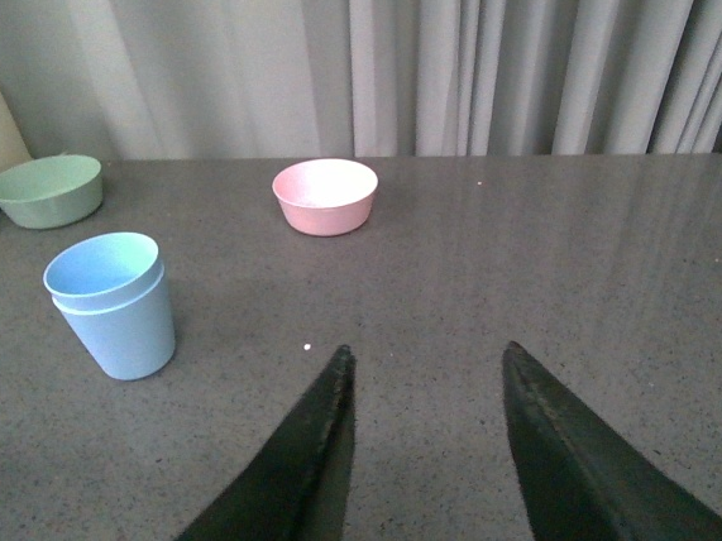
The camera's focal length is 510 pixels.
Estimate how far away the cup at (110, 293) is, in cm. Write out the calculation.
Real size ≈ 11.4 cm
Edges: (92, 238), (138, 378)
Size in pixels = √((138 - 92)² + (378 - 238)²) = 147 px
Depth = focal length · real size / size in pixels = 510 · 11.4 / 147 = 39.6 cm
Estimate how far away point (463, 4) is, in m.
0.62
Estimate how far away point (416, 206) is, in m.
0.62
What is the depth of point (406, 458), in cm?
33.5
